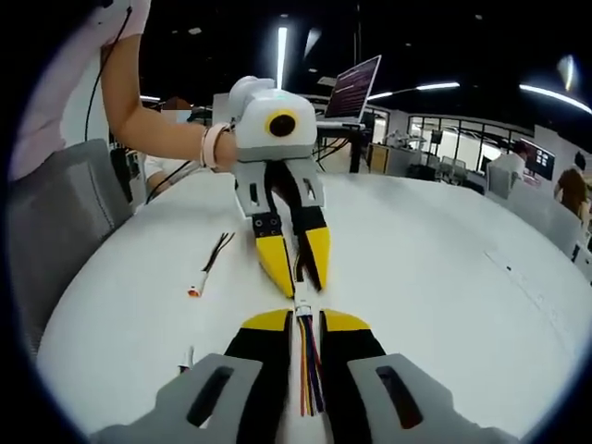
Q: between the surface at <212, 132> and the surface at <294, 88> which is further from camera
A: the surface at <294, 88>
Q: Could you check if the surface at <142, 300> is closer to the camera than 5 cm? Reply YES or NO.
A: NO
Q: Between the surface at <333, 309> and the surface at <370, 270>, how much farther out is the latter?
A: 4.2 cm
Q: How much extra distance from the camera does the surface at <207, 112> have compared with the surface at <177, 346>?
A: 466.9 cm
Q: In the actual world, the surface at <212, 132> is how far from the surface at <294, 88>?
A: 607.3 cm
